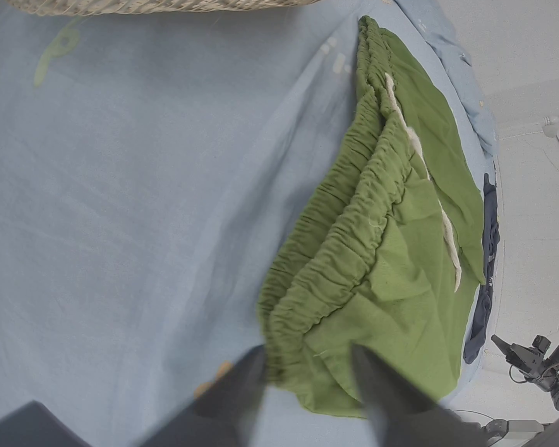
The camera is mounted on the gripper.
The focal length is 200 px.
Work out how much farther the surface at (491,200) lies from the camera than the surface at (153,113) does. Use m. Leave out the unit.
0.355
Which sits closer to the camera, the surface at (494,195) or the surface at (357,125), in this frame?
surface at (357,125)
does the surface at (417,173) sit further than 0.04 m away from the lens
yes
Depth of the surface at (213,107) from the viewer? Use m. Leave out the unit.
0.096
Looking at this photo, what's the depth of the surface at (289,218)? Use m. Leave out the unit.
0.113
